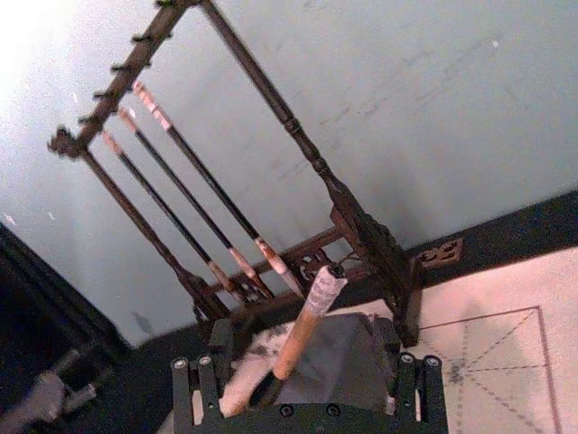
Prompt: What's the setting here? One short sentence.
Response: It looks like a calligraphy setup on a pale surface with a grid drawn on it, by a plain wall.

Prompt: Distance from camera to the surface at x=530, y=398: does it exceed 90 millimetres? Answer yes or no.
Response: Yes

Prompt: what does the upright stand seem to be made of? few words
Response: Dark wood, by the look of it

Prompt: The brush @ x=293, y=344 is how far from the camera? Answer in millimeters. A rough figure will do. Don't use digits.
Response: Two hundred twenty-seven millimetres

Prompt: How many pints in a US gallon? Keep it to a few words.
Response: 8 US pints

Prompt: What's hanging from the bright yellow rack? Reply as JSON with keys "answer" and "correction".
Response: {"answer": "long, thin brushes with dark handles", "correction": "the rack is dark brown, not bright yellow"}

